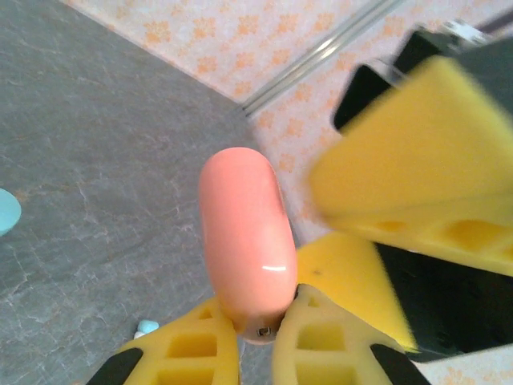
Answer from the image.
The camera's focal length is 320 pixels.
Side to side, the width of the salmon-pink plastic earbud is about 23 millimeters.
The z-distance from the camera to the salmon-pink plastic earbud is 76 millimeters.
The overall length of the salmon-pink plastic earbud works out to 51 millimeters.
